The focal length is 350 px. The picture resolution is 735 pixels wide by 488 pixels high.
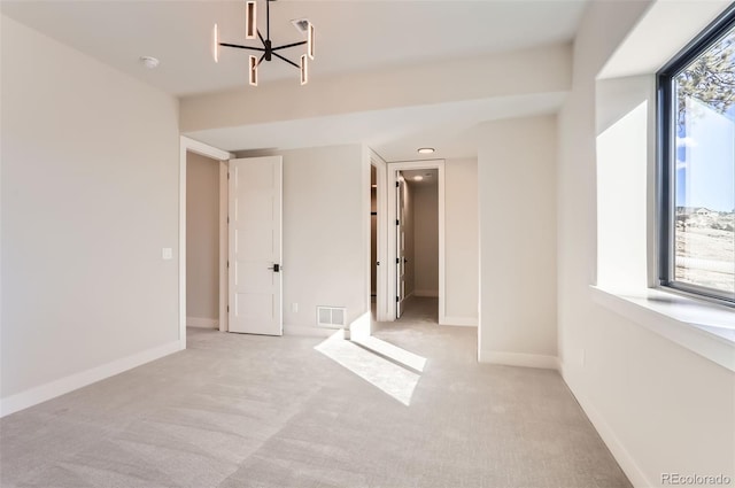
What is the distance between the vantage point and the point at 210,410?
252 cm

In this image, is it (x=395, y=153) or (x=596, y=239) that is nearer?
(x=596, y=239)

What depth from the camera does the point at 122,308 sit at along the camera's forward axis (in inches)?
132

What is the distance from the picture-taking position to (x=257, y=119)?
3.60 meters

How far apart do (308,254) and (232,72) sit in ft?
7.34

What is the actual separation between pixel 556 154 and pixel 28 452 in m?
4.46

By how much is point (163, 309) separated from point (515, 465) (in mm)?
3611

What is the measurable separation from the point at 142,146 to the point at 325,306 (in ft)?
8.77

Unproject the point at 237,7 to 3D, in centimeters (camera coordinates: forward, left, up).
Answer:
(235, 87, 159)

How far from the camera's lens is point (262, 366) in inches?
134

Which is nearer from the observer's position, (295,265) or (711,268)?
(711,268)

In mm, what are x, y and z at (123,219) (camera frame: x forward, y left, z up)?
(3365, 2339, 231)

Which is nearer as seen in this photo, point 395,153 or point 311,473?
point 311,473

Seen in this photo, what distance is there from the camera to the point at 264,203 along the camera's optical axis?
4.59 meters

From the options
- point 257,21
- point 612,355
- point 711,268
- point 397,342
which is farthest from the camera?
point 397,342

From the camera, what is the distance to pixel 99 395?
2.80 metres

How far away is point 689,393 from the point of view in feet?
4.36

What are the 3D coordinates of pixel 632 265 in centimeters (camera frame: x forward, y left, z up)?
(210, -158, -13)

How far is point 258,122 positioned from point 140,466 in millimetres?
2986

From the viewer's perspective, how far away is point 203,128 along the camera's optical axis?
383cm

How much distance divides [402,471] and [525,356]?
6.91ft

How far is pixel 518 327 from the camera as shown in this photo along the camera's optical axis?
3.48 meters

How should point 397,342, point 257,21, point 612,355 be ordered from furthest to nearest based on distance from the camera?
point 397,342
point 257,21
point 612,355
